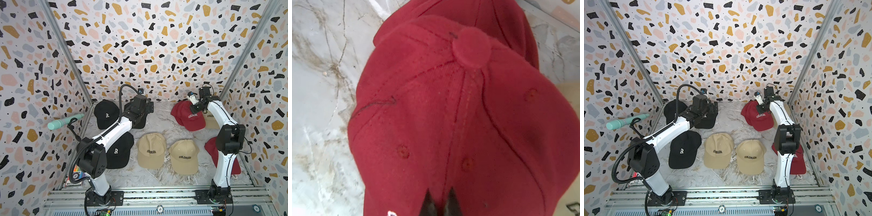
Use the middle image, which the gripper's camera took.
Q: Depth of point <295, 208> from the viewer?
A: roughly 9.1 inches
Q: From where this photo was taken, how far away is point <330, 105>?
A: roughly 9.3 inches
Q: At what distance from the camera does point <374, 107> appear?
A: roughly 4.1 inches
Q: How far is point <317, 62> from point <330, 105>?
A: roughly 2.2 inches
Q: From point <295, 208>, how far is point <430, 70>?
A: roughly 10.0 inches
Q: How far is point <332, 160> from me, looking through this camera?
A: roughly 9.2 inches
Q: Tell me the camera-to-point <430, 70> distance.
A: roughly 3.7 inches
